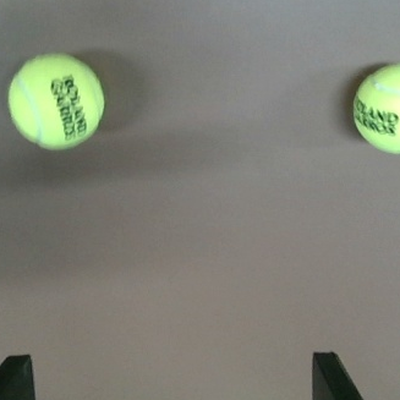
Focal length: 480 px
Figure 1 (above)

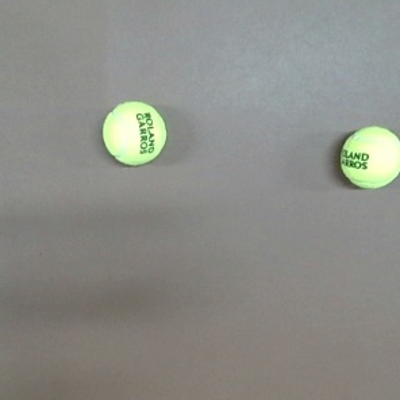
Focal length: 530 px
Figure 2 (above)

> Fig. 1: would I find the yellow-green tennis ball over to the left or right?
left
